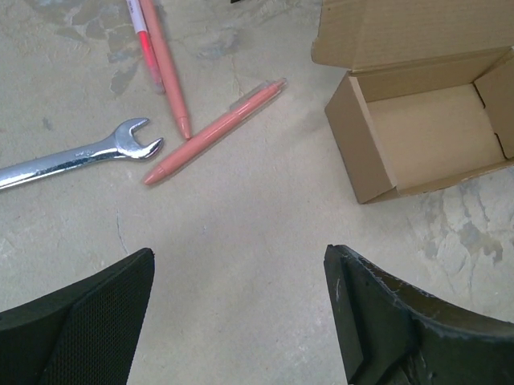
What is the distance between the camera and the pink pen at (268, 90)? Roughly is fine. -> 29 cm
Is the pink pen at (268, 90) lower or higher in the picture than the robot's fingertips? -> higher
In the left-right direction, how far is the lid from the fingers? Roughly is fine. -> 9 cm right
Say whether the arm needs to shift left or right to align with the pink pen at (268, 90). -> right
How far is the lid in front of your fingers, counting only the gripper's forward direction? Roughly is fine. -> 17 cm
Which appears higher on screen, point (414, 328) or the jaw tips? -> the jaw tips
